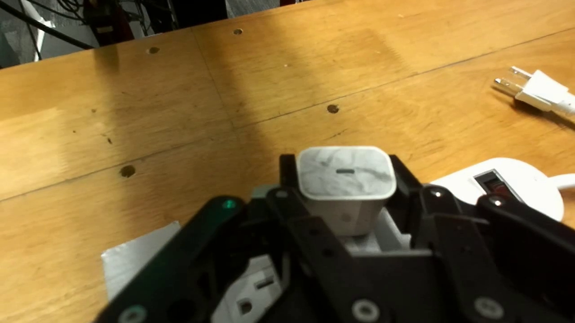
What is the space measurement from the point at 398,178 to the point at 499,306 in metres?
0.08

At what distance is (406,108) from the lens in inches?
10.45

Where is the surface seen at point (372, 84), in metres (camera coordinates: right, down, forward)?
(0.072, -0.068, 0.284)

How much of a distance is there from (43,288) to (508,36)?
42.2cm

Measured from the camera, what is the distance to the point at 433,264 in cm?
9.7

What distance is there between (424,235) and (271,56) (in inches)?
9.48

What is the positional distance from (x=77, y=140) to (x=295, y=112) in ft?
0.56

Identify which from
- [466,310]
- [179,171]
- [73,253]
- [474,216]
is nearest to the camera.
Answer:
[466,310]

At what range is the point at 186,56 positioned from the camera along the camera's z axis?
31.5cm

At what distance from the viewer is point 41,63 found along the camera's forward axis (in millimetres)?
313

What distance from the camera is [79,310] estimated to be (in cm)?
17.8

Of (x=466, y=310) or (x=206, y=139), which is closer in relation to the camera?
(x=466, y=310)

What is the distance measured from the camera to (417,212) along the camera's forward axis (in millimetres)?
134

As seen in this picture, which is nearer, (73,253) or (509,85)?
(73,253)

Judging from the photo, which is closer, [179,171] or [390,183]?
[390,183]

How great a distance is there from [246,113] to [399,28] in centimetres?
18.7

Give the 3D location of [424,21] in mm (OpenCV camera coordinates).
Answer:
(140, -147, 339)

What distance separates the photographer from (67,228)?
8.22 inches

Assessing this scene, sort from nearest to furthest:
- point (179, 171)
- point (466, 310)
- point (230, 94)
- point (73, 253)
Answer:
point (466, 310) → point (73, 253) → point (179, 171) → point (230, 94)

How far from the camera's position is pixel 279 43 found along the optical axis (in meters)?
0.33

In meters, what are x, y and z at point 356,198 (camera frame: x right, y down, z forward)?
(0.029, 0.015, 0.139)

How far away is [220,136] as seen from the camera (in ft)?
0.83

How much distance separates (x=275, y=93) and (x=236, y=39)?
9.2cm
